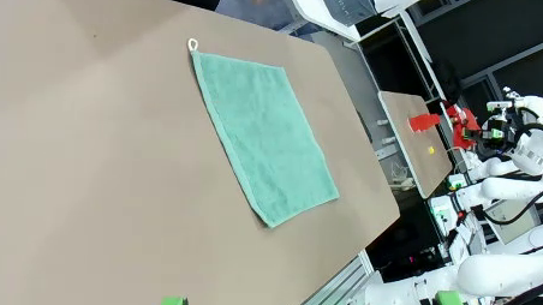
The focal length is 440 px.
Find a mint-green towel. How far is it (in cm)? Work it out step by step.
Pixel: (275, 156)
Endpoints: (231, 59), (301, 212)
Size in the image = √((301 − 231)² + (212 − 59)²) = 168 px
Actual size ≈ 32.6 cm
Distance = focal length × actual size / size in the image = 440 × 32.6 / 168 = 85.4 cm
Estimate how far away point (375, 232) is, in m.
1.10
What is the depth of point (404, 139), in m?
2.40
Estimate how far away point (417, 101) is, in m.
3.10
